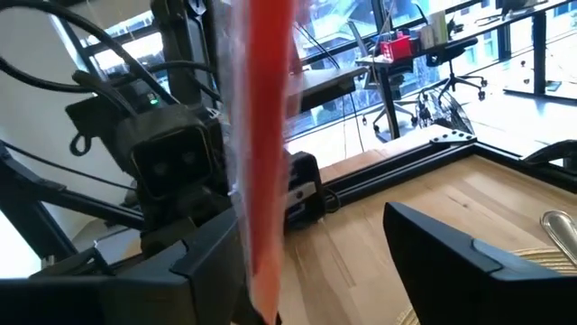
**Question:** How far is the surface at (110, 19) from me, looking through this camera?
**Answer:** 274.4 cm

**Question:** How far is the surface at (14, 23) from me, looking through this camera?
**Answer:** 260.8 cm

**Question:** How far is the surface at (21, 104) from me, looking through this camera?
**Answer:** 260.3 cm

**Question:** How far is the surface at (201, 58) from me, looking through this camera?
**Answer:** 34.0 cm

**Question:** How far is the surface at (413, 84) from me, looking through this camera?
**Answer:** 311.9 cm

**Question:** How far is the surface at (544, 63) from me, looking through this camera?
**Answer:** 248.4 cm

